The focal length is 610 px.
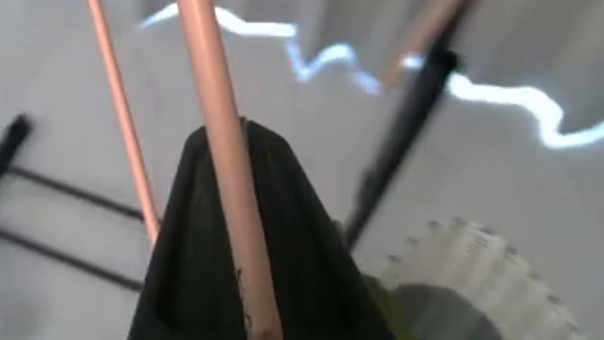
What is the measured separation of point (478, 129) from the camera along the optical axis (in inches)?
58.12

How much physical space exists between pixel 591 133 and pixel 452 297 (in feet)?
2.44

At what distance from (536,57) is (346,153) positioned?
447mm

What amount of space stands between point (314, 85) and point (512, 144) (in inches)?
18.04

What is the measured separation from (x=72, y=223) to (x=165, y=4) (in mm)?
610

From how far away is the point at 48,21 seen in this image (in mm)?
1453

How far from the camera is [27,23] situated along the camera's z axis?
1.44 m

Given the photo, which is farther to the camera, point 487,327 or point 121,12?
point 121,12

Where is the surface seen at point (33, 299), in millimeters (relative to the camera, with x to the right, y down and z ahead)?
(-522, 254, 1114)

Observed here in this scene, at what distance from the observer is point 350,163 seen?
4.524ft

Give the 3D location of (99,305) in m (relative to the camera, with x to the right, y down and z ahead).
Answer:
(-0.393, 0.262, 1.134)

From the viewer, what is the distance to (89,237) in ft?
3.94

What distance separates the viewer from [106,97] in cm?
136.8

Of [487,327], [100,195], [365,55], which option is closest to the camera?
[487,327]

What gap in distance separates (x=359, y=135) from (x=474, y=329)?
580mm

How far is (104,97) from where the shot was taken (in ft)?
4.48

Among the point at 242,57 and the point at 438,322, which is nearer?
the point at 438,322

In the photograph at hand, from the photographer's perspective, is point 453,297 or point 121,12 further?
point 121,12

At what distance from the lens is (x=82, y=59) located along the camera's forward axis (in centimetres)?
141.3

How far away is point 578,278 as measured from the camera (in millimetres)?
1356

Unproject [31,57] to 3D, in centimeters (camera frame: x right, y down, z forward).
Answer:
(-66.3, -27.8, 139.5)

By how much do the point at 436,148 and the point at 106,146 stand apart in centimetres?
73.7

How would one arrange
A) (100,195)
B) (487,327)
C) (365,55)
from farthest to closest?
1. (365,55)
2. (100,195)
3. (487,327)
